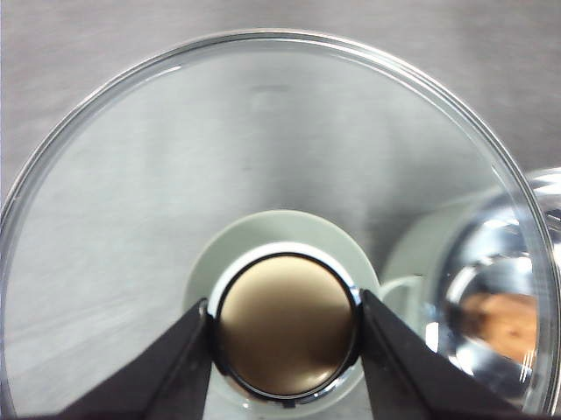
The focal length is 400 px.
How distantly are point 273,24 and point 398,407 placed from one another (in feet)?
1.50

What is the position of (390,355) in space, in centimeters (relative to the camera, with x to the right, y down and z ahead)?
(2.2, 3.3, 9.1)

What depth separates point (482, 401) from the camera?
0.07 meters

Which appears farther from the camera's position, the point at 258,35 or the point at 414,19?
the point at 414,19

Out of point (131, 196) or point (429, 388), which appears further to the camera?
point (131, 196)

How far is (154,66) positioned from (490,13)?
1.484 ft

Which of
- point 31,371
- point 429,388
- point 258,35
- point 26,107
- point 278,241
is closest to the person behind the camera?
point 429,388

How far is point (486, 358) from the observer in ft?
1.05

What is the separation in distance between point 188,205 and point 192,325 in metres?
0.33

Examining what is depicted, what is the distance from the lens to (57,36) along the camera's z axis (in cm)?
45.4

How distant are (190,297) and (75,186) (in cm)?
35.0

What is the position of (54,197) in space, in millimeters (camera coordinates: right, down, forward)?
(-247, -12, 418)

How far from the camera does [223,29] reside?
0.46m

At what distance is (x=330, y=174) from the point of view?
16.87 inches

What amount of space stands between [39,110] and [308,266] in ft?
1.46

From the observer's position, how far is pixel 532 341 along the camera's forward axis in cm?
30.0

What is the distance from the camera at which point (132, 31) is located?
0.46 meters

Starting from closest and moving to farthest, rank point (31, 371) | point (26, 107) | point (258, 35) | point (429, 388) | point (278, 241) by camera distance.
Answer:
1. point (429, 388)
2. point (278, 241)
3. point (258, 35)
4. point (31, 371)
5. point (26, 107)

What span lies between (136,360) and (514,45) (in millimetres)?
521

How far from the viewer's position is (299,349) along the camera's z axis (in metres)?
0.11

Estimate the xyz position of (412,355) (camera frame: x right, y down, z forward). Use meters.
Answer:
(0.027, 0.033, 0.089)

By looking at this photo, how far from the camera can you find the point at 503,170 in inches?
6.95

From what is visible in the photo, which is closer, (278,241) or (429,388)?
(429,388)
